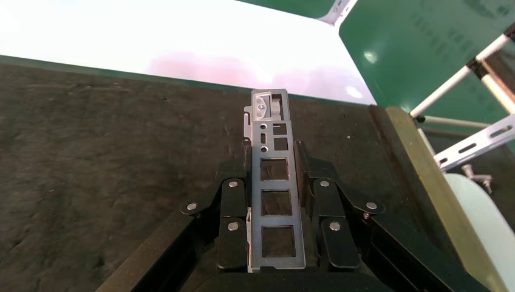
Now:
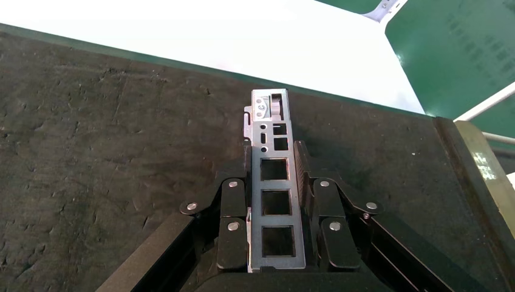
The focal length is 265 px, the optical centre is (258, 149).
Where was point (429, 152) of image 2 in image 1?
[362, 135]
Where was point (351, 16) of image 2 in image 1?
[305, 20]
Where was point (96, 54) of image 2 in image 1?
[63, 73]
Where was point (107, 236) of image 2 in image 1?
[82, 217]
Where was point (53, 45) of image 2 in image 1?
[24, 68]
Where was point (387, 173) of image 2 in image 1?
[324, 154]
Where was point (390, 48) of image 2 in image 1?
[344, 47]
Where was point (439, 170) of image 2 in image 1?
[371, 148]
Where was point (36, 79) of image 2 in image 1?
[11, 97]
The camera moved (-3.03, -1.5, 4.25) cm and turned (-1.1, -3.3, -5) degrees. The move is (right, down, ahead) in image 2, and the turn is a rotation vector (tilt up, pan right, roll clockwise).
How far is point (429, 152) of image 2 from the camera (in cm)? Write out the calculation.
Match in image 1: (362, 135)
Lens distortion: small
Corrected for the turn = (362, 135) rotated by (1.1, 3.3, 5) degrees = (381, 140)
Shift in x = 381 - 429 = -48 px
Pixels from centre = 381 - 258 = 123 px
Depth = (focal length · move right - pixels from centre · move ahead) / shift = (265 · (-3.03) - 123 · 4.25) / (-48) = (-802.95 - 522.75) / (-48) = -1325.7 / (-48) = 27.6 cm
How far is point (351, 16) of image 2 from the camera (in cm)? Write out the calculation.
Match in image 1: (305, 20)
Lens distortion: small
Corrected for the turn = (305, 20) rotated by (1.1, 3.3, 5) degrees = (333, 17)
Shift in x = 333 - 351 = -18 px
Pixels from centre = 333 - 258 = 75 px
Depth = (focal length · move right - pixels from centre · move ahead) / shift = (265 · (-3.03) - 75 · 4.25) / (-18) = (-802.95 - 318.75) / (-18) = -1121.7 / (-18) = 62.3 cm
